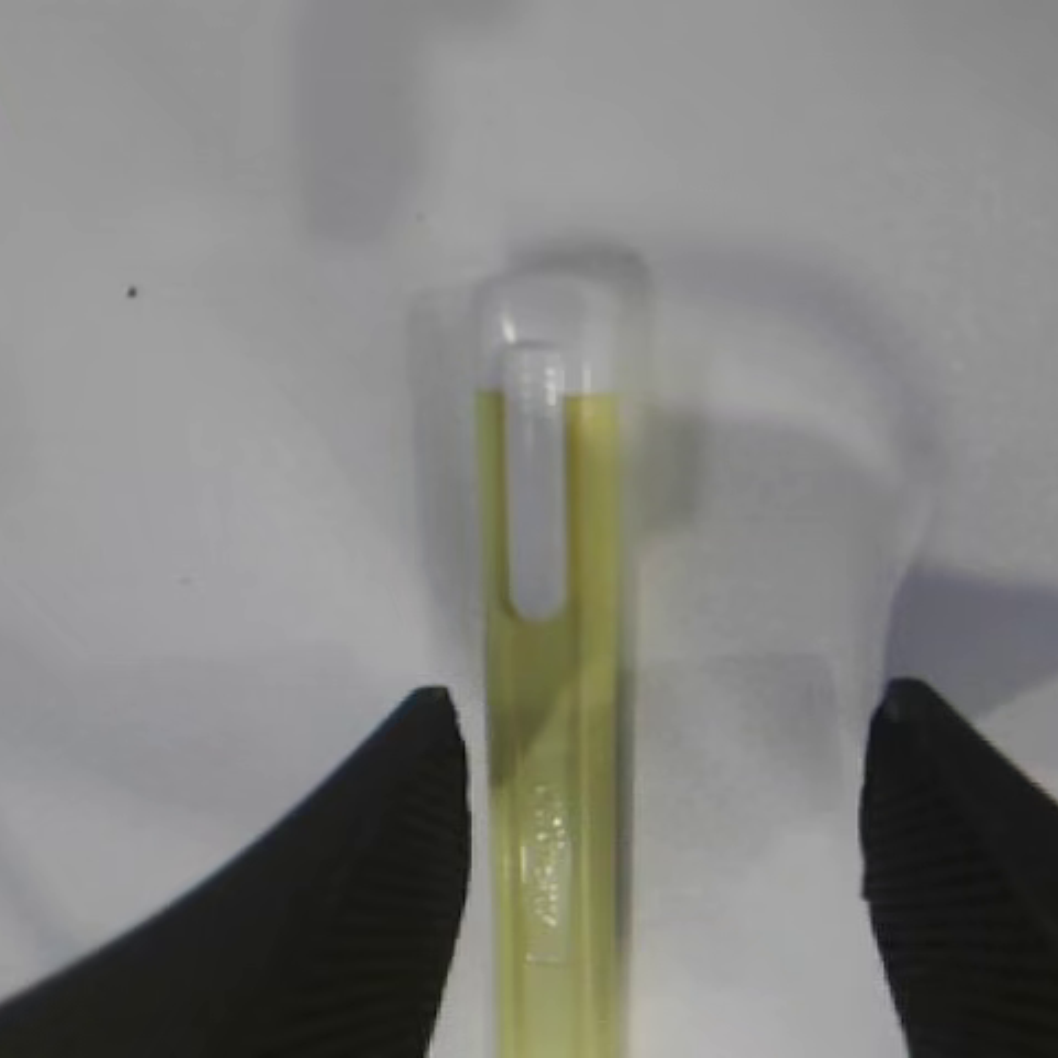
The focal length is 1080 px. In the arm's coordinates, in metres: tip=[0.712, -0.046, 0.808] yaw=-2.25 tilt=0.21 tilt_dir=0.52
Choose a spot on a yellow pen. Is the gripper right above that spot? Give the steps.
Yellow pen: at (549, 728)
Going straight down, the gripper lands at: (672, 667)
Gap right in the picture ≈ -0.015 m
Gap up in the picture ≈ -0.007 m
Picture right, in the arm's axes = (cos(yaw), sin(yaw)) = (cos(-2.25), sin(-2.25)) = (-0.628, -0.778)
Picture up, in the arm's axes = (-sin(yaw), cos(yaw)) = (0.778, -0.628)
Move = gap right × picture right + gap up × picture up = -0.015 × (-0.628, -0.778) + (-0.007) × (0.778, -0.628) = (0.004, 0.016) m
New position = tip + move = (0.712, -0.046) + (0.004, 0.016) = (0.716, -0.030) m
Length of the move = √(0.004² + 0.016²) = 0.016 m
Lined up (within 0.02 m)? 0.016 < 0.02, so yes
